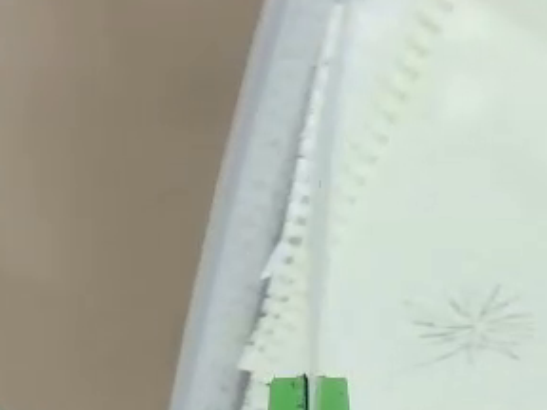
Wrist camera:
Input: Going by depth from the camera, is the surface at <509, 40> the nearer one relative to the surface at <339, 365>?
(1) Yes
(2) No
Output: 1
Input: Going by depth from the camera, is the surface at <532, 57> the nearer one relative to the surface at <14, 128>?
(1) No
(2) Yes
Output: 2
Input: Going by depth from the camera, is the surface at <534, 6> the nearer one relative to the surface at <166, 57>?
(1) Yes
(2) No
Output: 1
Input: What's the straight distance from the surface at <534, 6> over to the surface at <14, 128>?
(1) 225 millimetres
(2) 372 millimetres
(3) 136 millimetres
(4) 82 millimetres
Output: 1
